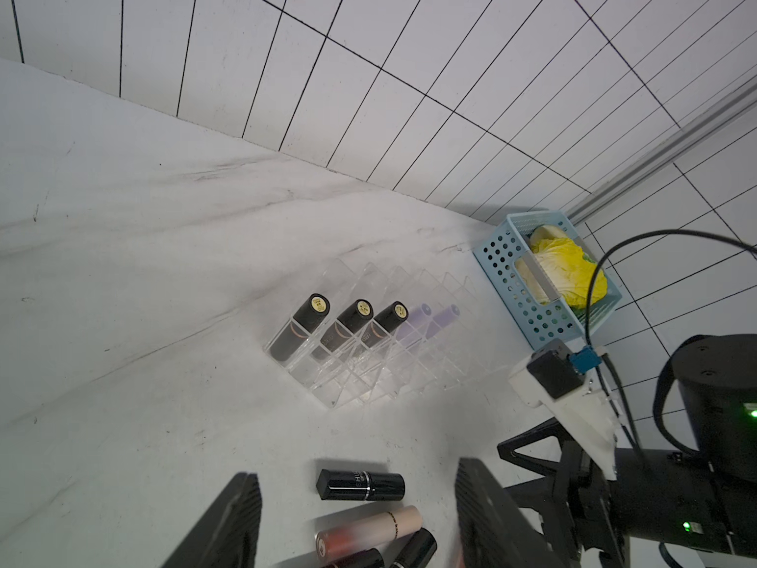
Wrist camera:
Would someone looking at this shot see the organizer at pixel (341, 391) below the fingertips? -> No.
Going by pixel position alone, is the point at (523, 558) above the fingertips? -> No.
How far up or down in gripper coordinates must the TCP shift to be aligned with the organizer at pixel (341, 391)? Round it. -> Down by 5 inches.
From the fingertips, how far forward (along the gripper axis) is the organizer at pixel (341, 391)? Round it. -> 7 inches.
